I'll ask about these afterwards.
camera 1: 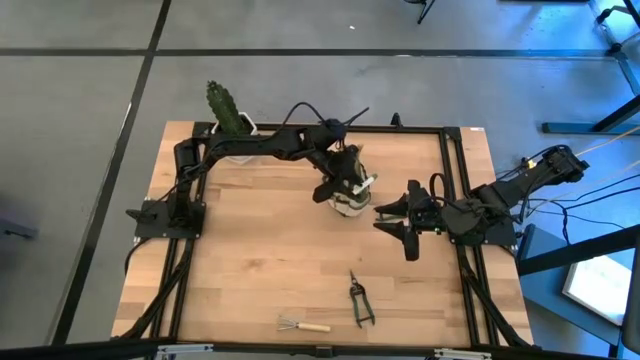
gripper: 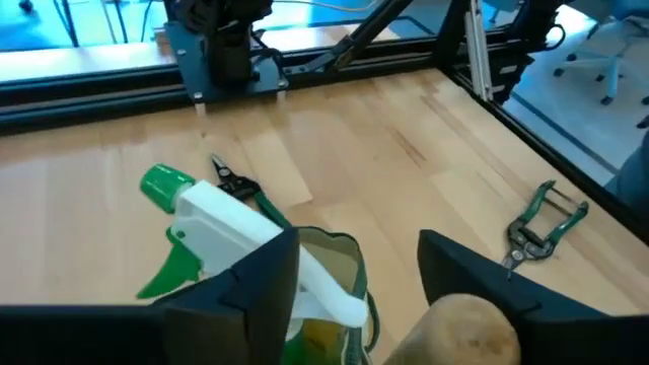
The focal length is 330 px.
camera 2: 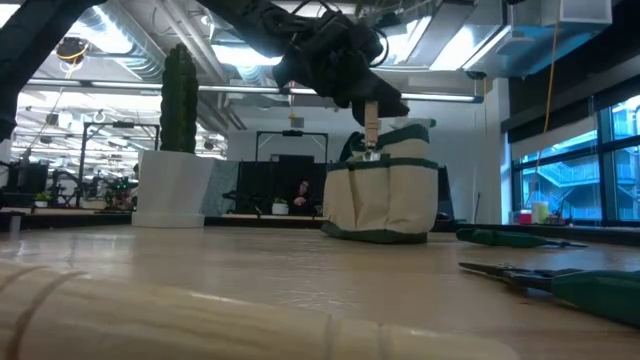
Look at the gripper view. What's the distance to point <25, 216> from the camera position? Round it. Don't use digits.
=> Twenty-nine centimetres
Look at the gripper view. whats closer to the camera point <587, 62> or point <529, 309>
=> Point <529, 309>
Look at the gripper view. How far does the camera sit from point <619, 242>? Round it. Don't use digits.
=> Thirty-seven centimetres
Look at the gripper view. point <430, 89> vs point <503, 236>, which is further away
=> Point <430, 89>
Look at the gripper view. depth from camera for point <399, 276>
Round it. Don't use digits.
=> Thirty centimetres
